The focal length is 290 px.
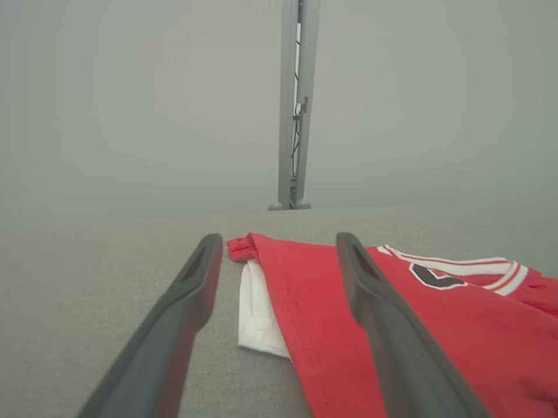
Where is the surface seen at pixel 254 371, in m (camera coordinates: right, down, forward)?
(-0.019, 0.125, 0.213)

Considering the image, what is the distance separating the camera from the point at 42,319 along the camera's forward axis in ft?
0.851

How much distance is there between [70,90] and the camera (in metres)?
0.595

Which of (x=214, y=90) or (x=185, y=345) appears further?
(x=214, y=90)

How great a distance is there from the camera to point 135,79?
0.598 meters

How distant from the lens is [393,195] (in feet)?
2.624

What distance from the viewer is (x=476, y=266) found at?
0.313 metres

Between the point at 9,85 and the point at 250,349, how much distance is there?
0.735 metres

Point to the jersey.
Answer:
(435, 324)

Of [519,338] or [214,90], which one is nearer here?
[519,338]

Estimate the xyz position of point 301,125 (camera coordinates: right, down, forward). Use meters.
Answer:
(0.055, -0.199, 0.689)

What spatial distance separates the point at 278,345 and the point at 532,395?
0.180 metres

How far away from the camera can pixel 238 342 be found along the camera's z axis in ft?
0.738

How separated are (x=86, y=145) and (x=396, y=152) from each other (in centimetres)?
74.5

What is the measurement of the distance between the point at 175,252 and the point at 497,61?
80.3 cm

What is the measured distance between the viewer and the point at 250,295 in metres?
0.279

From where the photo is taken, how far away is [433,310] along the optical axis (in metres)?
0.232

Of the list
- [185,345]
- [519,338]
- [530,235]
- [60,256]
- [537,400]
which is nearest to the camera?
[185,345]
